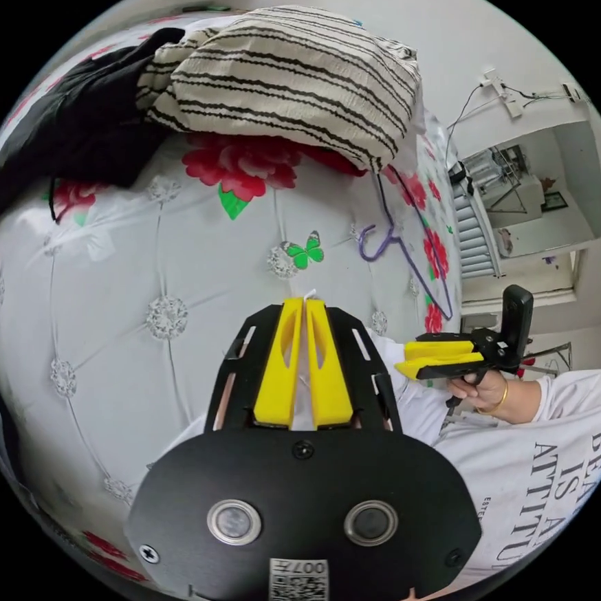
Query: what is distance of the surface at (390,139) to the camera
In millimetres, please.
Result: About 142 mm.
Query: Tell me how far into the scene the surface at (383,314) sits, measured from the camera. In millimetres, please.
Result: About 240 mm.
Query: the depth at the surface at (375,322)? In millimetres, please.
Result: About 230 mm.
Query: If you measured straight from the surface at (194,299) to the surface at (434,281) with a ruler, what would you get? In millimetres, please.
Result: About 411 mm.
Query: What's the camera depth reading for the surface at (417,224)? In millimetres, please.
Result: About 338 mm.
